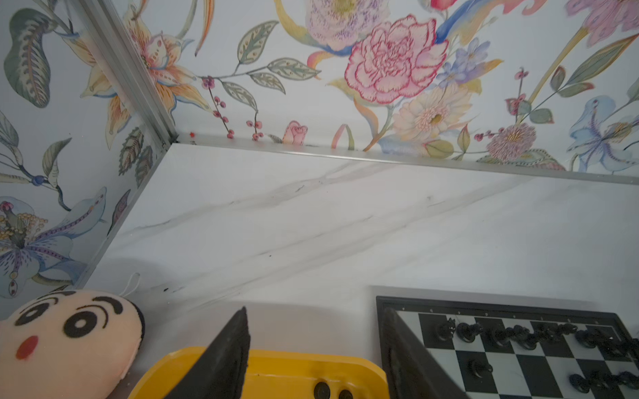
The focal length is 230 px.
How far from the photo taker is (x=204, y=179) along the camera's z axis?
41.3cm

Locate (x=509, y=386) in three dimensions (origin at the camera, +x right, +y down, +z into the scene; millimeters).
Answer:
(206, 190, 258)

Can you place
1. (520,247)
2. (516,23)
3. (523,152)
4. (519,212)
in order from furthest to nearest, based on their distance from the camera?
(523,152), (519,212), (520,247), (516,23)

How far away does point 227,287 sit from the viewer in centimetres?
31.5

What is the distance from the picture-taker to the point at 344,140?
19.60 inches

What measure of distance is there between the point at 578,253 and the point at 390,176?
31.5cm

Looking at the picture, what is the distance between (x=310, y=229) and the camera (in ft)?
1.220

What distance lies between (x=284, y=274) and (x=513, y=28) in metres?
0.476

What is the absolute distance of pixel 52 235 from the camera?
0.311 meters

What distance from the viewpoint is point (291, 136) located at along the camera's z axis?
49.4 cm

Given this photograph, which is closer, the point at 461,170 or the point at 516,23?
the point at 516,23

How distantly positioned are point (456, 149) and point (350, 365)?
1.506ft

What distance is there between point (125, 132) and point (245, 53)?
0.257 meters

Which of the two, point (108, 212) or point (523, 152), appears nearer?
point (108, 212)

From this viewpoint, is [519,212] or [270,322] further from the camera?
[519,212]

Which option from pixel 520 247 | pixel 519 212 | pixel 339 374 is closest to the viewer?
pixel 339 374

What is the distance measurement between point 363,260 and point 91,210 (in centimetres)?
43.7

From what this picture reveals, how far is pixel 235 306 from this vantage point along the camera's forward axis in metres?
0.303

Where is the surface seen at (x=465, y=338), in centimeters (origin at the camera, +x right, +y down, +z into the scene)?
(17.0, 15.1, 27.6)

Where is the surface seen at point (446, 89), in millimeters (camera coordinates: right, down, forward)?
(226, -184, 408)

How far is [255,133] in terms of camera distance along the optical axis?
1.622ft

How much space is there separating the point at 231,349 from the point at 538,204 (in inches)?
22.26

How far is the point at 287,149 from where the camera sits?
485 millimetres
